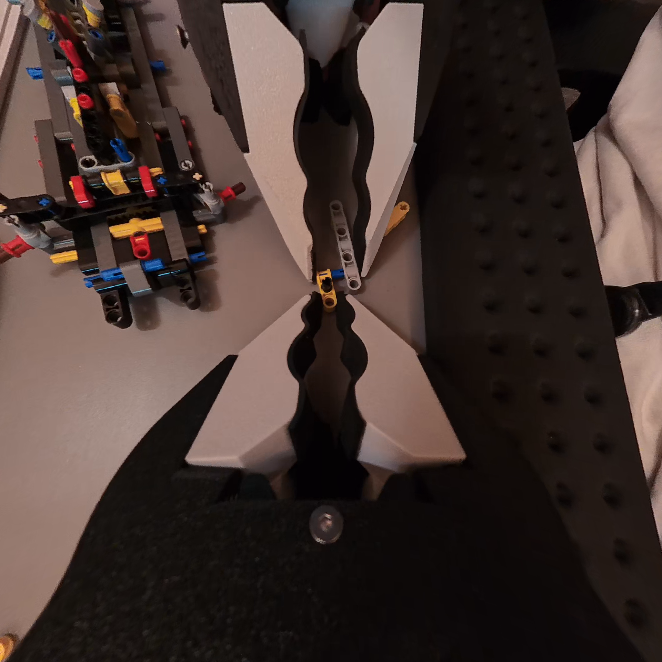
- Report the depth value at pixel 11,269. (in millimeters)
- Estimated at 140 mm.
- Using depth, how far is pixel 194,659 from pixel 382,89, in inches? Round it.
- approx 6 in
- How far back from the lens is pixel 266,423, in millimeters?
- It's about 72 mm away.
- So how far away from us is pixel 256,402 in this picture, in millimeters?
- It's roughly 78 mm from the lens.
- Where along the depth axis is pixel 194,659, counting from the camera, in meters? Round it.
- Its depth is about 0.04 m.
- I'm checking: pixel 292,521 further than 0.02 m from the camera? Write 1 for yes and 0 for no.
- 1
